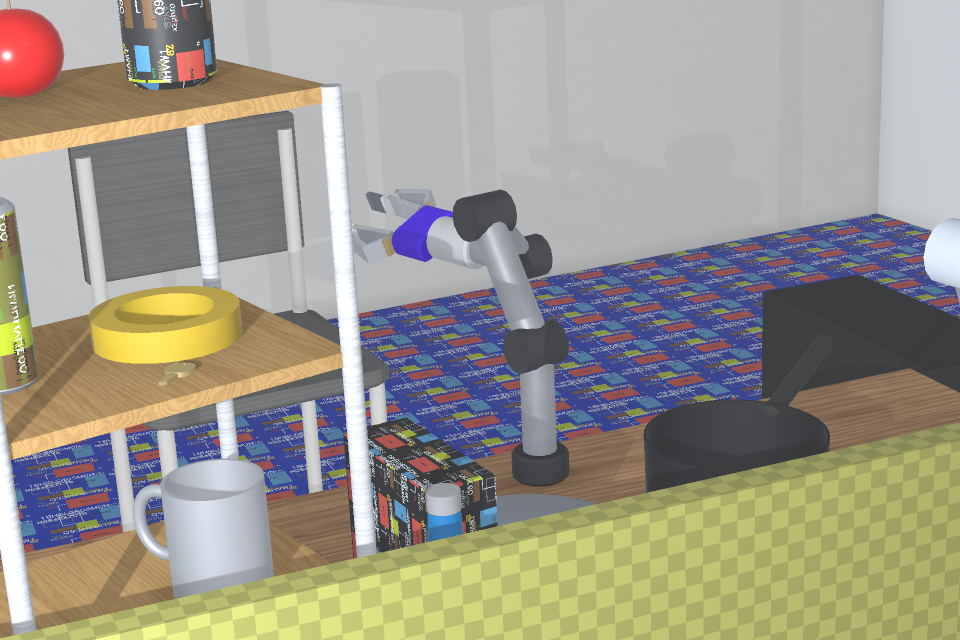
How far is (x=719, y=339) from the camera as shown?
14.012ft

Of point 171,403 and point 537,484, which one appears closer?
point 171,403

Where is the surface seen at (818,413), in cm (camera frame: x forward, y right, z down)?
(211.6, 43.8, 12.1)

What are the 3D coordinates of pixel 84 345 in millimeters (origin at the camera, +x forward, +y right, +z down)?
(1250, -303, 20)

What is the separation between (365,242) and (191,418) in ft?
2.254

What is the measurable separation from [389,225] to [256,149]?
5.096 feet

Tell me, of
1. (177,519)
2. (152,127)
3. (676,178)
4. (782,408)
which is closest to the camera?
(152,127)

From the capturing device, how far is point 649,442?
181.0 centimetres

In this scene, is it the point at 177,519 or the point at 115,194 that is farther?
the point at 115,194

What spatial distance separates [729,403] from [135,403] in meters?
0.905

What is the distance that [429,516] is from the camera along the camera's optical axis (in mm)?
1389

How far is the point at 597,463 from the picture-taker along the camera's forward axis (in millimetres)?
1998

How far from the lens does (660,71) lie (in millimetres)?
4850

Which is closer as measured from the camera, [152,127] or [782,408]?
[152,127]

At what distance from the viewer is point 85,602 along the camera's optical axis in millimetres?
1275

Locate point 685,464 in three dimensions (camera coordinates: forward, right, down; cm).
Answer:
(170.1, 21.4, 15.1)

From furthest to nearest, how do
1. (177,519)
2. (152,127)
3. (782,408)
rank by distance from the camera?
(782,408) → (177,519) → (152,127)

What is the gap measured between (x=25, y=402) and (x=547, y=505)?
2.718 ft

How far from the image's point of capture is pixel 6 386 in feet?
3.774

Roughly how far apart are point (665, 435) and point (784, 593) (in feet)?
3.300

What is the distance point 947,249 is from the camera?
4.678 feet

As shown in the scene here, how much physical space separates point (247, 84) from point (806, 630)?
1.859ft

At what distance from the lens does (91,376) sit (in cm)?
118.3
